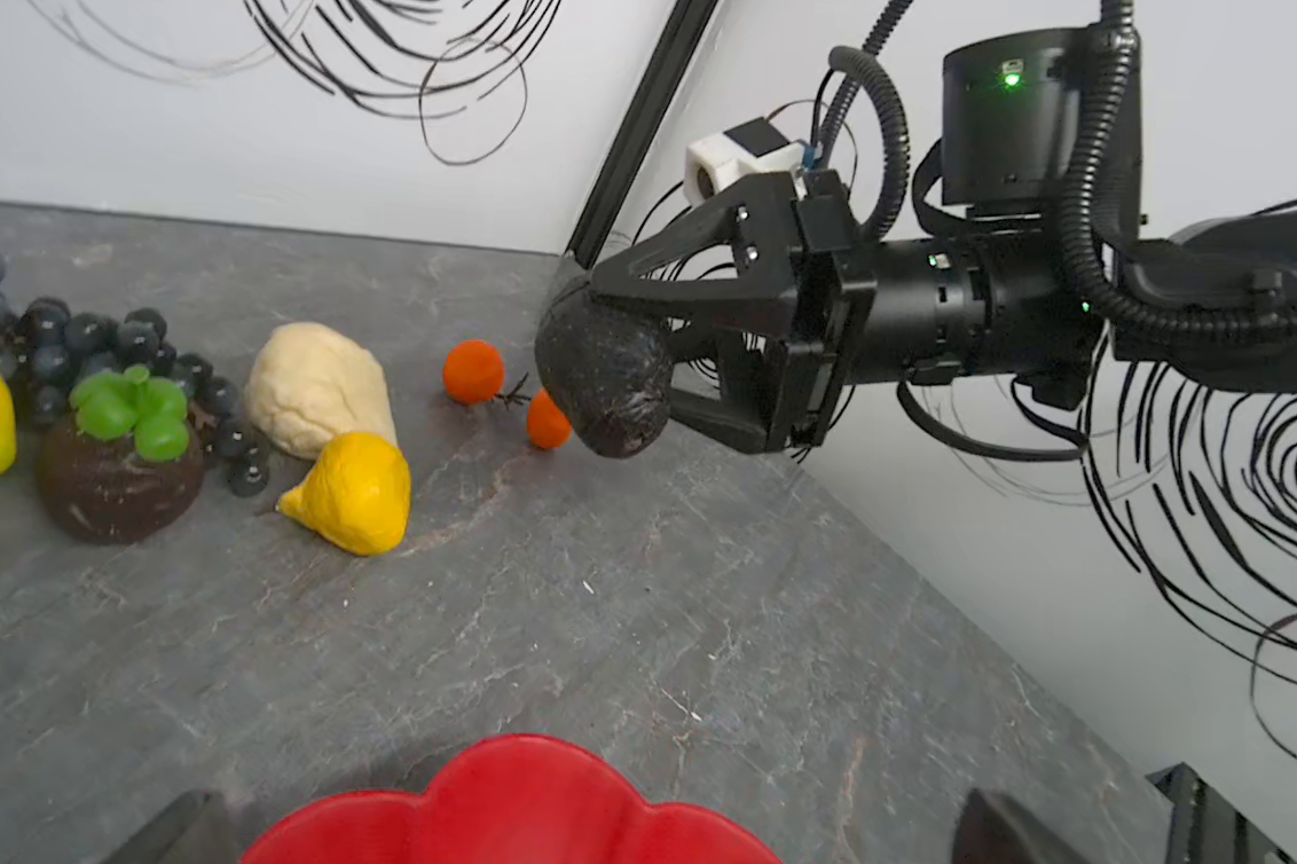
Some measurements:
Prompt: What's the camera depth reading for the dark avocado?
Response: 11.4 in

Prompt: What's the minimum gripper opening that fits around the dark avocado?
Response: 2.4 in

